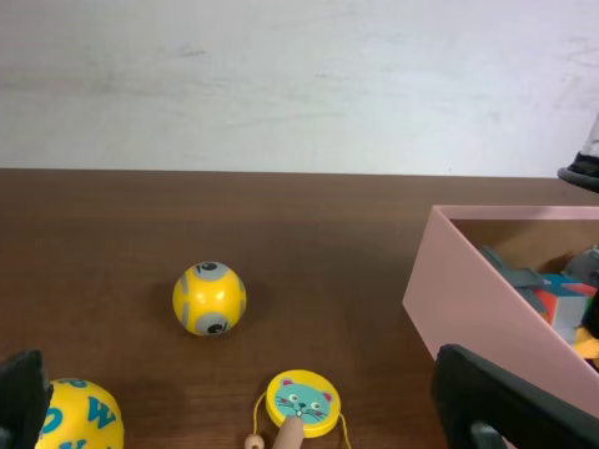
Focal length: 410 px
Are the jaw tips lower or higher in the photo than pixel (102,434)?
higher
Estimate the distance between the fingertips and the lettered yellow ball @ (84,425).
14.2cm
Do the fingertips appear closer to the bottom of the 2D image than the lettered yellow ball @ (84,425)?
no
